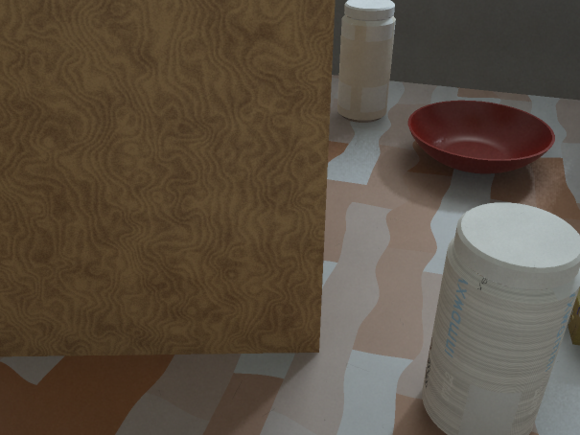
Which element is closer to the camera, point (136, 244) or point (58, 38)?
point (58, 38)

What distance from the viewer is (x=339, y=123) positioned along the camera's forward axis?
0.82 m

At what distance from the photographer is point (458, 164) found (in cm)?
67.0

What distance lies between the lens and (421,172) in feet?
2.31

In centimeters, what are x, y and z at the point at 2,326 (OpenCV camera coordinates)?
(-21.4, 8.1, 44.4)

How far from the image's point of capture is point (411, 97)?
0.89m

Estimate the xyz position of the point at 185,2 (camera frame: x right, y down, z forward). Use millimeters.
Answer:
(-56, -116, 321)

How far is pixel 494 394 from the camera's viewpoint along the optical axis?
36.9cm

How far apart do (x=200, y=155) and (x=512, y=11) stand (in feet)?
2.79

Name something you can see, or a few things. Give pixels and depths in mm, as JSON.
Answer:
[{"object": "bowl", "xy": [480, 135], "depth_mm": 770}, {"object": "jar", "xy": [499, 322], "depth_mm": 340}]

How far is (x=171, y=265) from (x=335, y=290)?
16.8 cm

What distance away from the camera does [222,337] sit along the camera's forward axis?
45.9 cm

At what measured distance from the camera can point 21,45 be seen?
0.33m

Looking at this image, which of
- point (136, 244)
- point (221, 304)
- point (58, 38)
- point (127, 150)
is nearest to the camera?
point (58, 38)

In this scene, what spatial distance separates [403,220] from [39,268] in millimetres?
356

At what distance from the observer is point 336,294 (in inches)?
20.75

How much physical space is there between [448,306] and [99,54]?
0.816 ft

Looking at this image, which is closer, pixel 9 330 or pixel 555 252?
pixel 555 252
